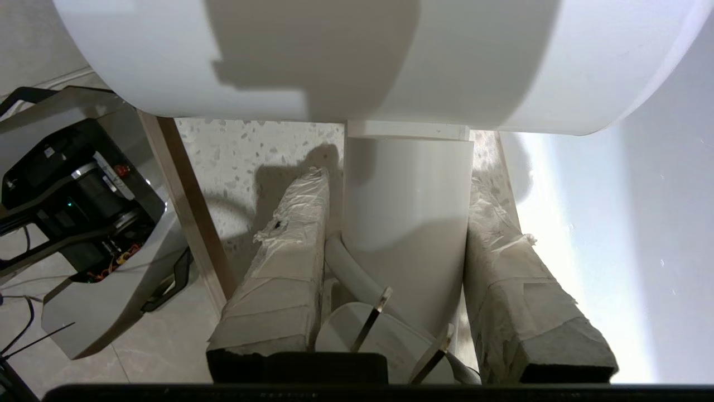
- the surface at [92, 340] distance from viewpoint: 35.1in
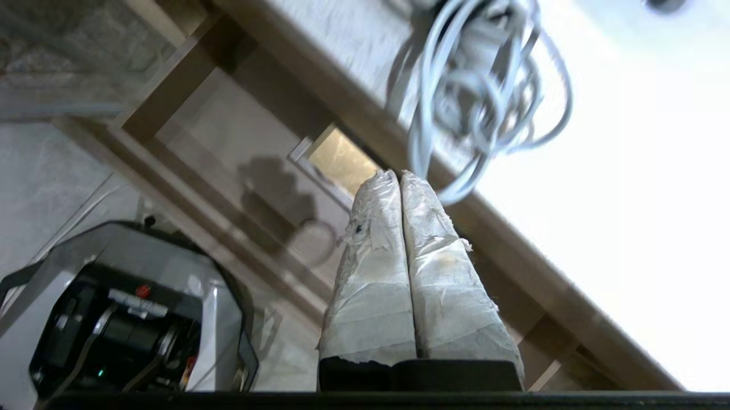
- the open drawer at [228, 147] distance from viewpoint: 31.3in
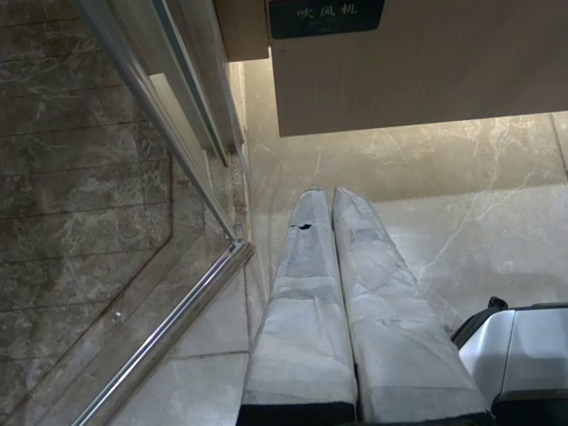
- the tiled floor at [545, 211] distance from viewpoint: 30.4in
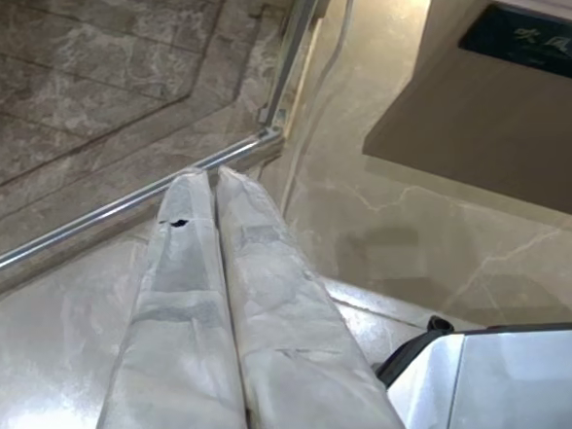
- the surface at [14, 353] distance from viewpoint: 26.0in
